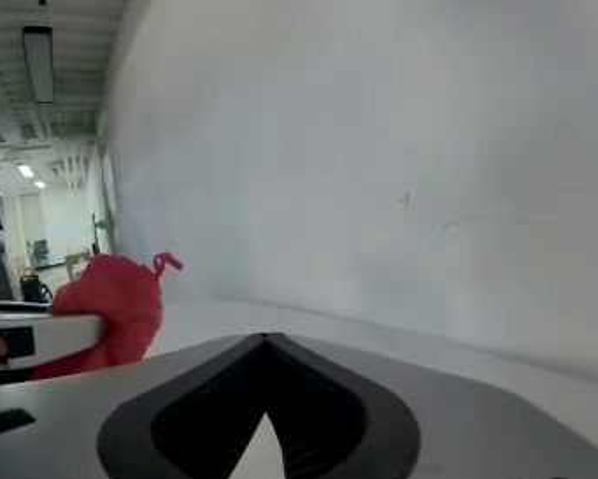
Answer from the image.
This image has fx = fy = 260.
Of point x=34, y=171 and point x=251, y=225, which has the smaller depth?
Point x=251, y=225.
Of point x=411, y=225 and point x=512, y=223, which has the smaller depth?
Point x=512, y=223.
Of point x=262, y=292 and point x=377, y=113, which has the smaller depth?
Point x=377, y=113.
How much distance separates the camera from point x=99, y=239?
316.8 centimetres.
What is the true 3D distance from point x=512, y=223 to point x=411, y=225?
13.8 centimetres.
